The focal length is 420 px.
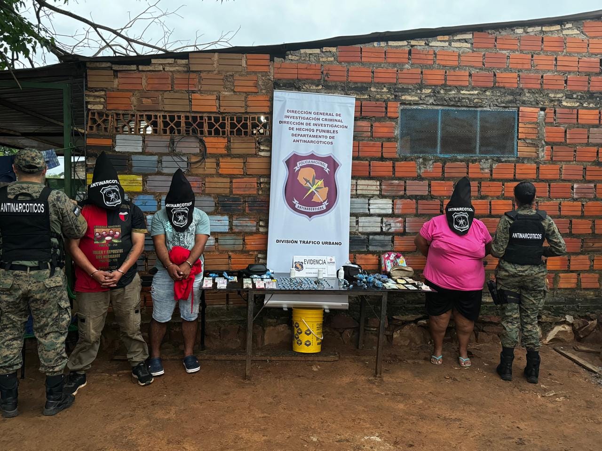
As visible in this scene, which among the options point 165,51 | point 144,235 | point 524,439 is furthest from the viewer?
point 165,51

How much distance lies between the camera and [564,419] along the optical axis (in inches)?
138

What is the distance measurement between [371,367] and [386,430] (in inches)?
46.2

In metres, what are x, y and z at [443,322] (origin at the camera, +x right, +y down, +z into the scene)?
(1.52, 1.04, 4.46)

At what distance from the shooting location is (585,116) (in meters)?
5.04

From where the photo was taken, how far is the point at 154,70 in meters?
4.63

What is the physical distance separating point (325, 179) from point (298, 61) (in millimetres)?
1372

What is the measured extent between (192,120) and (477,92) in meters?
3.33

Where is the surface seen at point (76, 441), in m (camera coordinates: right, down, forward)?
(-1.60, 1.54, 2.99)

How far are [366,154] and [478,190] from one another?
1406mm

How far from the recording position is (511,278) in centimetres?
420

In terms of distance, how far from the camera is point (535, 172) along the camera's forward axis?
16.5 ft

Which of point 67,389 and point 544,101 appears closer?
point 67,389

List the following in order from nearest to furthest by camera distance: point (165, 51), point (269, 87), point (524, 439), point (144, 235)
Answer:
point (524, 439) → point (144, 235) → point (269, 87) → point (165, 51)

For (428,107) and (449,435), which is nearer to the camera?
(449,435)

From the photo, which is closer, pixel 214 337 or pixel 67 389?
pixel 67 389

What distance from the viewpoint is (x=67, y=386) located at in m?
3.63

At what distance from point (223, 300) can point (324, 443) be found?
2133 mm

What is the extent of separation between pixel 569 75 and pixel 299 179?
347 centimetres

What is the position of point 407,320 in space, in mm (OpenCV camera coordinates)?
(1267, 1127, 4961)

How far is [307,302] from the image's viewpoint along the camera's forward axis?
445 cm

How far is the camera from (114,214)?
3736 mm

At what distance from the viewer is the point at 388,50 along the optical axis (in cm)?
484
